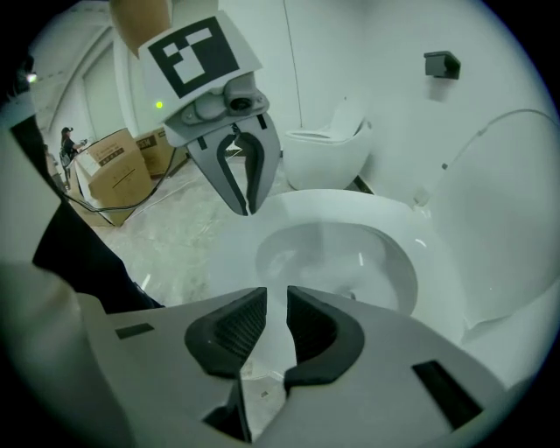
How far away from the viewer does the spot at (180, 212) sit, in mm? 821 millimeters.
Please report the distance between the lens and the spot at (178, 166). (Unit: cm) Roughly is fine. 127 centimeters.
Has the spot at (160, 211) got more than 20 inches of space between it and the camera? Yes.
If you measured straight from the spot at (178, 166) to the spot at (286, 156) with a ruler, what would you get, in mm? 1307 millimeters.
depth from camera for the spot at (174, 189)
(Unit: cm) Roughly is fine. 101 centimeters.
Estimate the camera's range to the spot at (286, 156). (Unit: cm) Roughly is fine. 88 centimeters.
